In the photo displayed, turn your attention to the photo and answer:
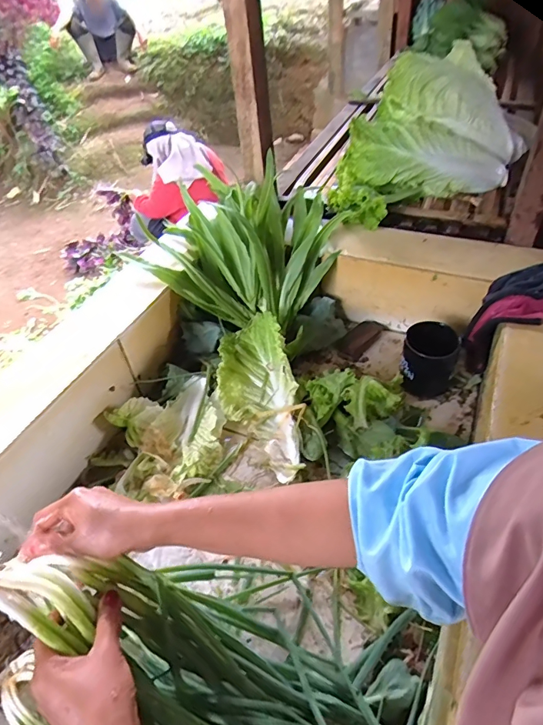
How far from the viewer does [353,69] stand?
234.5 cm

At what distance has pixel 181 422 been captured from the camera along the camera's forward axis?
0.674 metres

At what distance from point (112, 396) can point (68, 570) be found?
304 millimetres

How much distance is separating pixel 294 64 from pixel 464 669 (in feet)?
9.349

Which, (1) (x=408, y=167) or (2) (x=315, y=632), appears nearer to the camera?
(2) (x=315, y=632)

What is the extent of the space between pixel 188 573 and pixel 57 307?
83.43 inches

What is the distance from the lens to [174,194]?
1.987 m

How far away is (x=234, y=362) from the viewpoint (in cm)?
70.8

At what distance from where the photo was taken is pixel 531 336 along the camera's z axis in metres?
0.569

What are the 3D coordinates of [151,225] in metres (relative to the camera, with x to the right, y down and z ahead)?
(-0.564, -0.643, 2.084)

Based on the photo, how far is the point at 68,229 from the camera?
2.630 meters

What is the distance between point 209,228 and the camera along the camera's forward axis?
743mm

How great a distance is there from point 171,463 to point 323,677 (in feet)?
1.056

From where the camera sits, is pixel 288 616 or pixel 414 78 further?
pixel 414 78

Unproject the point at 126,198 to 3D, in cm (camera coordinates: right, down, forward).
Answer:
(-71.9, -81.4, 220.5)

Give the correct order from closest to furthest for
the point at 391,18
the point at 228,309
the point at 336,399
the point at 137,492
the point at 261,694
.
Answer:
1. the point at 261,694
2. the point at 137,492
3. the point at 336,399
4. the point at 228,309
5. the point at 391,18

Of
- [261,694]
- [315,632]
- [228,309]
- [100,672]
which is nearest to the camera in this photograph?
[100,672]

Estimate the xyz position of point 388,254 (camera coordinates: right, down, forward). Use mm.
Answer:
(186, -173, 710)

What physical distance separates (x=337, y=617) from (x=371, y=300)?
490 millimetres

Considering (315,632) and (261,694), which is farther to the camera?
(315,632)

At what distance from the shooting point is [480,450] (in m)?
0.320

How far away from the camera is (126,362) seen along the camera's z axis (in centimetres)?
67.0

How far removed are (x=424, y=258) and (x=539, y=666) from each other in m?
0.570
